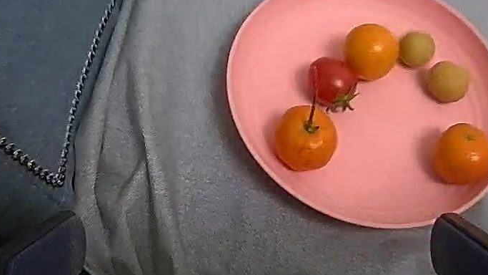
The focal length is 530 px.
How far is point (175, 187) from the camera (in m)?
0.31
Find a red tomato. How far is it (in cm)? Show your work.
Pixel: (333, 83)
Edges: (332, 58), (332, 111)
Apparent size = 111 − 58 = 53 px
True size ≈ 3.5 cm
Distance from the camera = focal length × true size ÷ apparent size = 530 × 3.5 ÷ 53 = 35.0 cm
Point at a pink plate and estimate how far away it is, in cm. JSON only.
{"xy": [376, 180], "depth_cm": 33.0}
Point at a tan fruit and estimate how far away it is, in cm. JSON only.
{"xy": [448, 79], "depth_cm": 35.9}
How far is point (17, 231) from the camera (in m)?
0.24
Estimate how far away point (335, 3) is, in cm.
39.9
